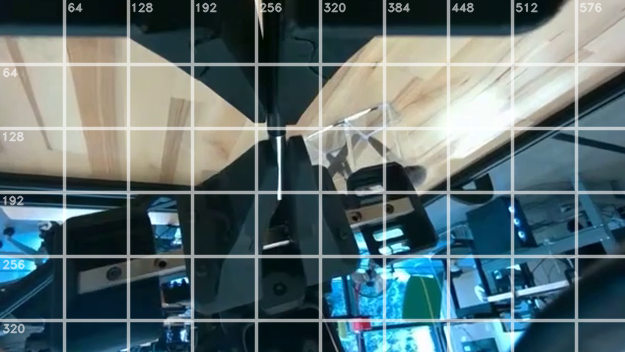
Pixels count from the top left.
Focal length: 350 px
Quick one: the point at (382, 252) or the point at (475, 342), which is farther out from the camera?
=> point at (475, 342)
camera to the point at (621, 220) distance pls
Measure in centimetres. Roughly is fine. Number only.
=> 321
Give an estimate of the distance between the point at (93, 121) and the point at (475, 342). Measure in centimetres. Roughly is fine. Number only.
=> 454
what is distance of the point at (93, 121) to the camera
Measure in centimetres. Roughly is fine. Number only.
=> 40
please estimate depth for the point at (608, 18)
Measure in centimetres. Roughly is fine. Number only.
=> 35
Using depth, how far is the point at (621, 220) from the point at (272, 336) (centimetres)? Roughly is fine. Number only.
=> 413
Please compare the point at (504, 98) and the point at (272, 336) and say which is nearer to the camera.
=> point at (272, 336)
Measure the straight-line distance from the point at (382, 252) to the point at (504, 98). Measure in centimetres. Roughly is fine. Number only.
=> 36
